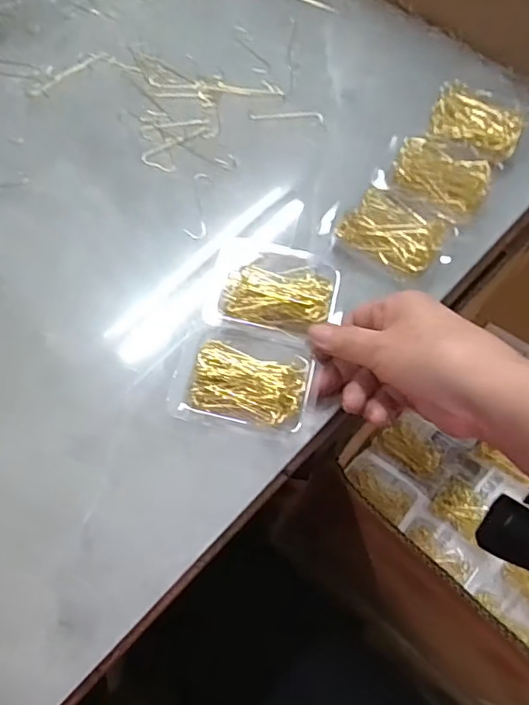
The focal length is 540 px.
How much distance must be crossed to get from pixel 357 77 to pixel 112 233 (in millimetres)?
267

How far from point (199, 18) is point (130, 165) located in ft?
0.628

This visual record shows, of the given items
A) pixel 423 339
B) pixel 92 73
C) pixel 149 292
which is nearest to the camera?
pixel 423 339

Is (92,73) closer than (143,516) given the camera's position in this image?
No

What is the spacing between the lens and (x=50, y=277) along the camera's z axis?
397 millimetres

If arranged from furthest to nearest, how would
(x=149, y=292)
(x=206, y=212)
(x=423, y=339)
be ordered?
(x=206, y=212), (x=149, y=292), (x=423, y=339)

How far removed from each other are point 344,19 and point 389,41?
0.161ft

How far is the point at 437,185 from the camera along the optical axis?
1.451ft

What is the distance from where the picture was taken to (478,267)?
448mm

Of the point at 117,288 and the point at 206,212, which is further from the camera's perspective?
the point at 206,212

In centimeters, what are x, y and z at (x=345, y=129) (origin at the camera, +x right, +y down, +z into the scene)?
(6.6, -18.4, 49.0)

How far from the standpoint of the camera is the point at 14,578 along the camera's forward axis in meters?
0.300

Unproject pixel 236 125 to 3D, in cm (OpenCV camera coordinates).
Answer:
(-2.7, -18.9, 48.5)

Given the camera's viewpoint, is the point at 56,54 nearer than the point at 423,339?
No

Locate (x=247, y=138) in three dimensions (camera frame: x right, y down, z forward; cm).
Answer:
(-1.6, -17.6, 47.7)

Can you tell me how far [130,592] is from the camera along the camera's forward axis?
0.973 ft

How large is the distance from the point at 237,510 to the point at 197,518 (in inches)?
1.01

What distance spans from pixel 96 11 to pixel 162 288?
0.323 m

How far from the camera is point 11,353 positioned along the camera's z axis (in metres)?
0.369

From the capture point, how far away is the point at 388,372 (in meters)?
0.313

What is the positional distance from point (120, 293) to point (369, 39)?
0.348m

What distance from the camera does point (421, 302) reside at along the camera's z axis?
32.1 centimetres

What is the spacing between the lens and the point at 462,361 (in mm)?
286
